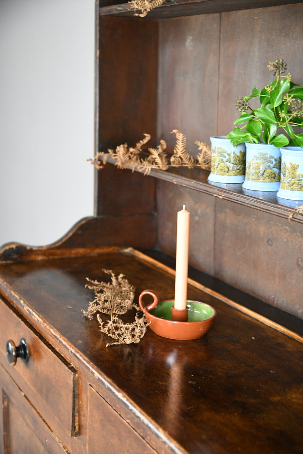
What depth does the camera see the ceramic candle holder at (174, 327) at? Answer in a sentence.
The depth of the ceramic candle holder at (174, 327) is 156.5 centimeters.

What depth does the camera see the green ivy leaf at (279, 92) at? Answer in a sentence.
The depth of the green ivy leaf at (279, 92) is 149.7 centimeters.

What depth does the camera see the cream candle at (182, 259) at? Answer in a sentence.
The depth of the cream candle at (182, 259) is 159.6 centimeters.

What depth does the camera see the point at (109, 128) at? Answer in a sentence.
The depth of the point at (109, 128) is 204.4 centimeters.

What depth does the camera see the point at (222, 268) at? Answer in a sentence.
The depth of the point at (222, 268) is 195.1 centimeters.

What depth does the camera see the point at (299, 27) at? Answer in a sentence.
The depth of the point at (299, 27) is 161.4 centimeters.

